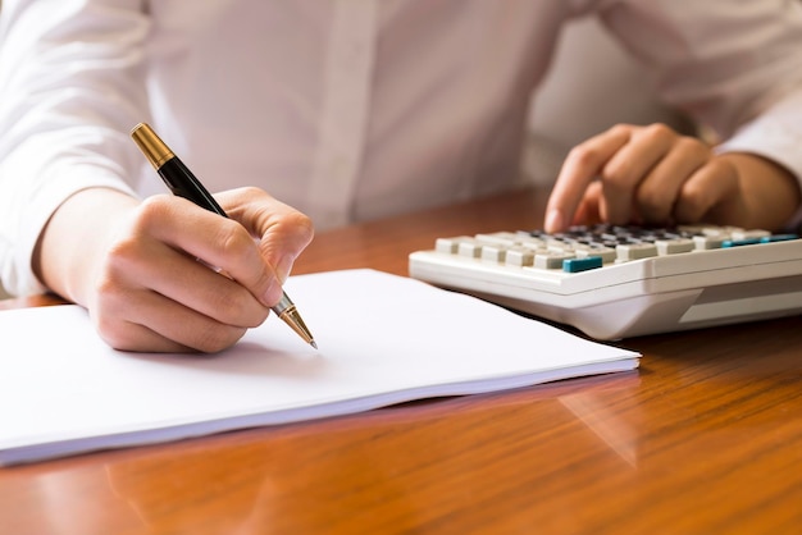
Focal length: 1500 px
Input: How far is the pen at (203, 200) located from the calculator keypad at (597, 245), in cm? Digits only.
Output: 20.2
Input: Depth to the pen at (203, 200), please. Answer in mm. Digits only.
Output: 652
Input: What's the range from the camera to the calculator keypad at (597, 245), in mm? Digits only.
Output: 737
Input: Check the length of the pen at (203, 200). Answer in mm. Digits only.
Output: 125
